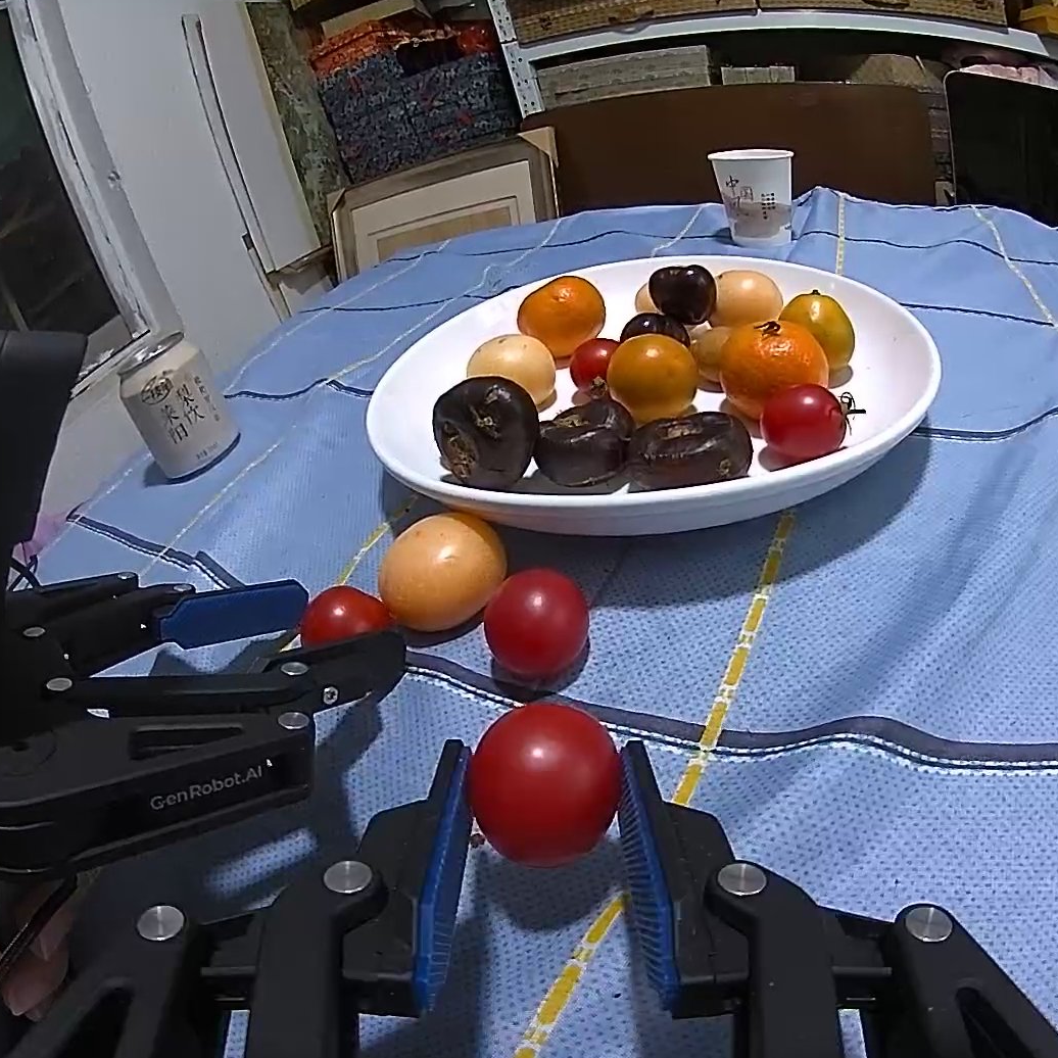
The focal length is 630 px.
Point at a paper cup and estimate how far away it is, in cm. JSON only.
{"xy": [754, 179], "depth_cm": 40.4}
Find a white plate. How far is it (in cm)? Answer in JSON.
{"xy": [896, 354], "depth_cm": 23.2}
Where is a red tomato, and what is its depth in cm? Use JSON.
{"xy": [543, 773], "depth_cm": 10.9}
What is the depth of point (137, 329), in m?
1.152
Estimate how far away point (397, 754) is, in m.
0.178
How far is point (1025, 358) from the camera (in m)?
0.248
